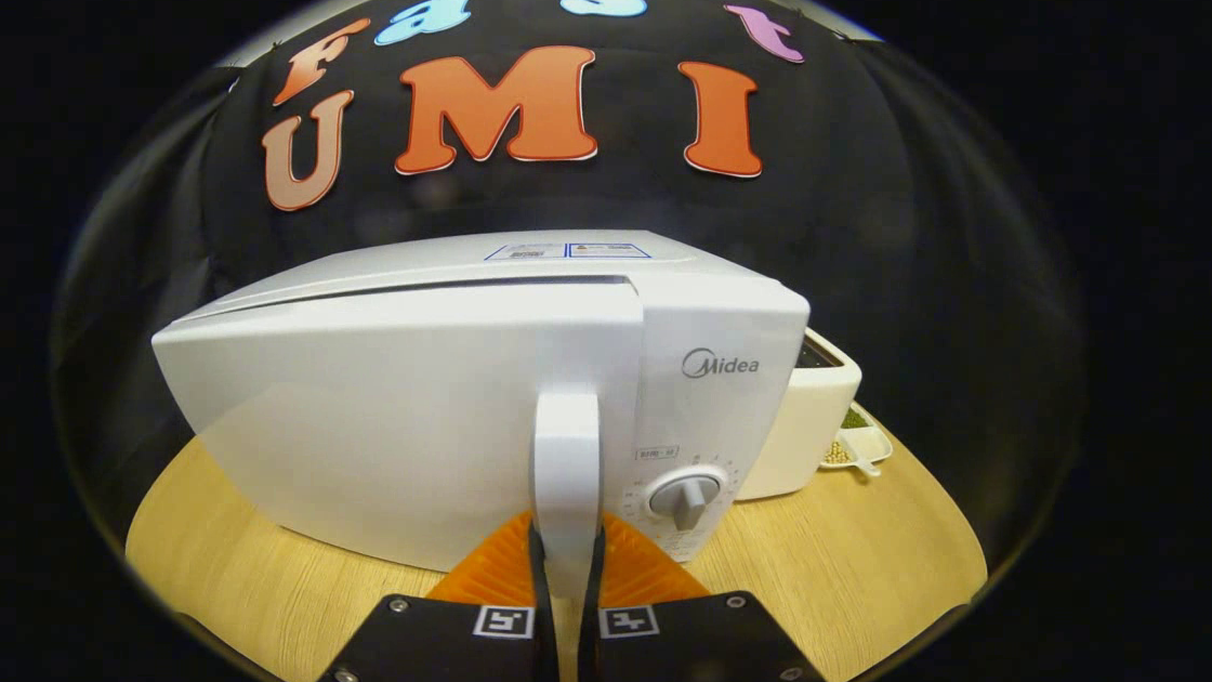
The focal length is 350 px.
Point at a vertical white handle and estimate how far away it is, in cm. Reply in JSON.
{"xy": [567, 474], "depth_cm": 10.6}
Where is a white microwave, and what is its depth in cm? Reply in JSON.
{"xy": [400, 420], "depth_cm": 13.1}
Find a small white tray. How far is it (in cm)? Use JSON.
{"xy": [861, 443], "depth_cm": 30.7}
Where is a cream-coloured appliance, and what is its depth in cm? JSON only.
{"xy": [813, 420], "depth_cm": 22.6}
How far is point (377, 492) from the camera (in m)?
0.161
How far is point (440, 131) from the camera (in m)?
0.442
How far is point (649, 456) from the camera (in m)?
0.144
